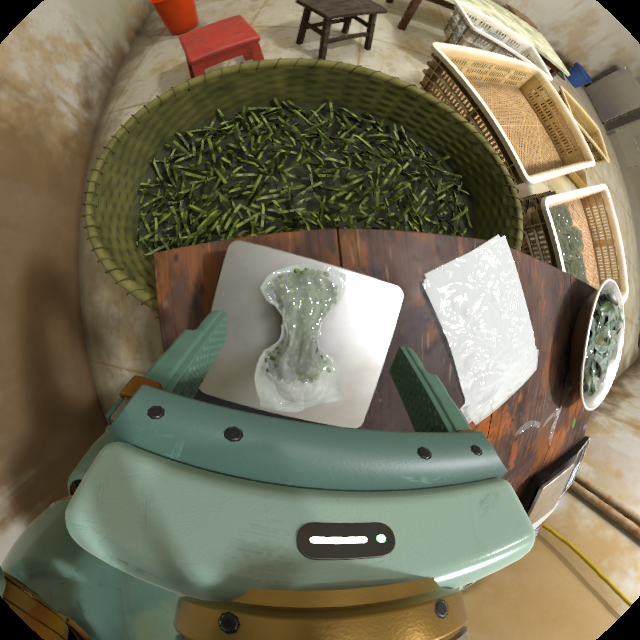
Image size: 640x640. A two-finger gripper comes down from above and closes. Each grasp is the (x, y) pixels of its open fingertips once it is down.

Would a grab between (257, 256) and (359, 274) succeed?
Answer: No

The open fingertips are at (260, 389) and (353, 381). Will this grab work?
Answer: No

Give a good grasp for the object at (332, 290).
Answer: [[257, 345], [345, 298]]

